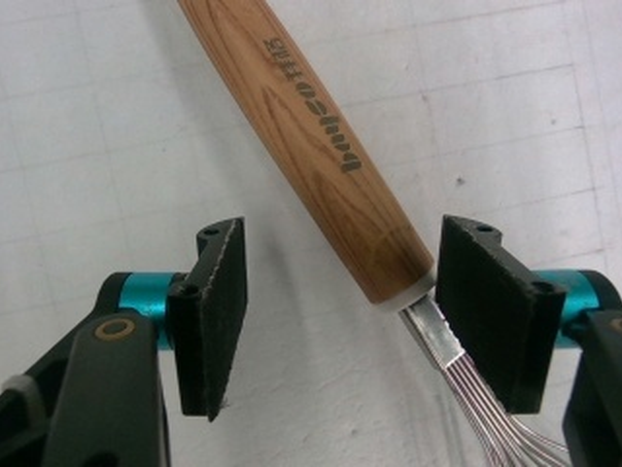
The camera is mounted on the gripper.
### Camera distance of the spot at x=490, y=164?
13.1 centimeters

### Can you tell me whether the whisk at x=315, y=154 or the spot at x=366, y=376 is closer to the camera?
The whisk at x=315, y=154

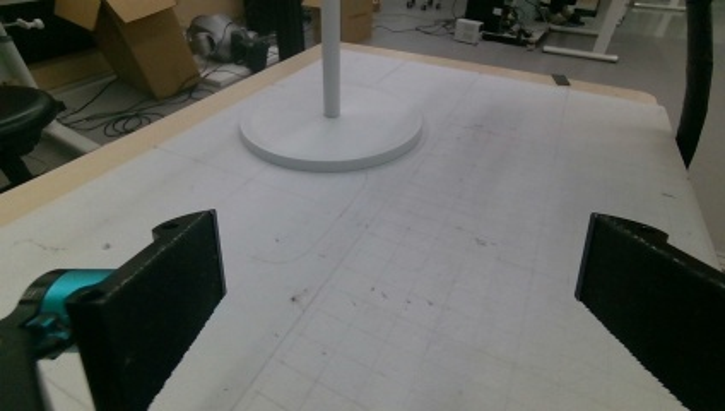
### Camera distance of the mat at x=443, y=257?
27.9 centimeters

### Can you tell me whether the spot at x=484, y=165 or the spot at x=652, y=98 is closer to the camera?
The spot at x=484, y=165

